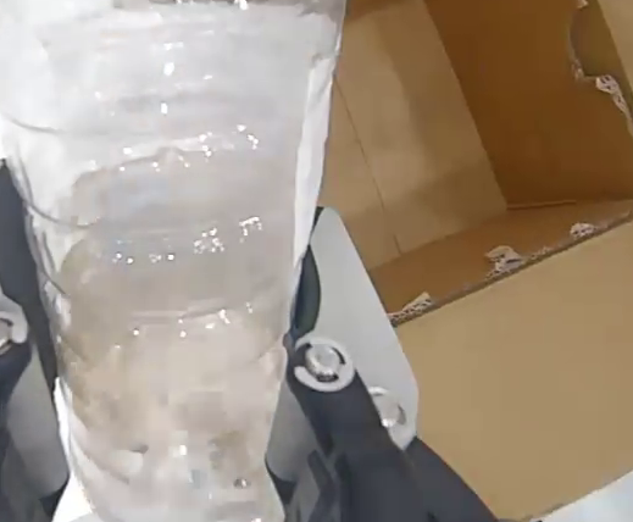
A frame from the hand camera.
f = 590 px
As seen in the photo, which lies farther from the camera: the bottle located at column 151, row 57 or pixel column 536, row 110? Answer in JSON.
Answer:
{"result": "pixel column 536, row 110"}
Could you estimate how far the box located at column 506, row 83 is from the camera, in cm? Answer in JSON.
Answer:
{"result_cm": 52.4}
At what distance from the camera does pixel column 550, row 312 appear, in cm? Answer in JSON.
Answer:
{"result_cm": 39.1}
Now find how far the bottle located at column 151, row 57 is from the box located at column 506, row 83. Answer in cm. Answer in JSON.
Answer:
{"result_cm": 49.9}
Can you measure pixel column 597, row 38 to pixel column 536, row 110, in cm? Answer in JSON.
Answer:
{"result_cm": 7.6}
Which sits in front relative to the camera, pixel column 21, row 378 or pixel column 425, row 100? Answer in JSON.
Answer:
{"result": "pixel column 21, row 378"}
